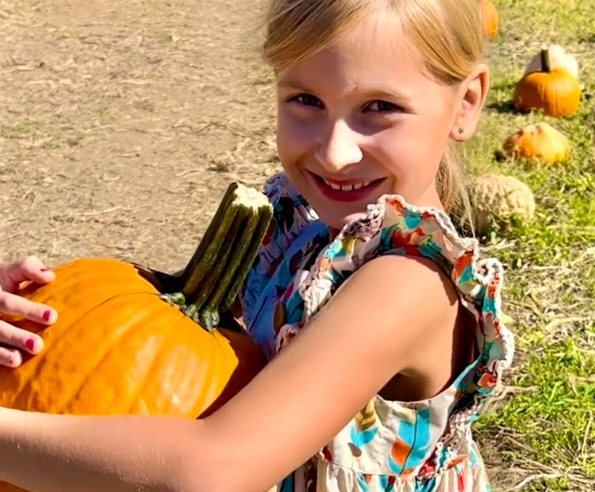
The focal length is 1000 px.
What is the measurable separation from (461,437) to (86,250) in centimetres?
374

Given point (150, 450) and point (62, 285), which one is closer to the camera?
point (150, 450)

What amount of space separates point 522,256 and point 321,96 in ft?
10.6

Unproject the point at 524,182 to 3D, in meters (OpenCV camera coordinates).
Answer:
(1.32, -0.37, 5.83)

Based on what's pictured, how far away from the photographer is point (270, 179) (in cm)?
282

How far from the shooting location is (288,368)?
5.77 feet

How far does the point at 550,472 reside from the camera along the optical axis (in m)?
3.70

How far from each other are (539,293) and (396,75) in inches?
116

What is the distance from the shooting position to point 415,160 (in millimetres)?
2174

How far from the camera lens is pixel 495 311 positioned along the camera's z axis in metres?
2.01

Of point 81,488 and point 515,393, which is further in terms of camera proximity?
point 515,393

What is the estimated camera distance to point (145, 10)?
904cm

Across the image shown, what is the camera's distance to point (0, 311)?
2047 millimetres

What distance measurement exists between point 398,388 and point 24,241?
12.8 feet

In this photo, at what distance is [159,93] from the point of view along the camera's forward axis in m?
7.43

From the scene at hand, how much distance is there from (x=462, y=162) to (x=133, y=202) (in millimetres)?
3277

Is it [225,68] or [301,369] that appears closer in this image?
[301,369]

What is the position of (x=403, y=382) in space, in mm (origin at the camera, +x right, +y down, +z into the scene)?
(218, 282, 2070)

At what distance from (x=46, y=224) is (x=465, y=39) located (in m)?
3.97

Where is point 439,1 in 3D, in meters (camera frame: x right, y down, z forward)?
(0.31, -0.53, 2.18)

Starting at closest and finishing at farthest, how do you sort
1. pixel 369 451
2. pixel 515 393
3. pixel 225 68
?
1. pixel 369 451
2. pixel 515 393
3. pixel 225 68

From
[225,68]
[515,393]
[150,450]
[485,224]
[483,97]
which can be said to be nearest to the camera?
[150,450]

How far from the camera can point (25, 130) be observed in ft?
22.3
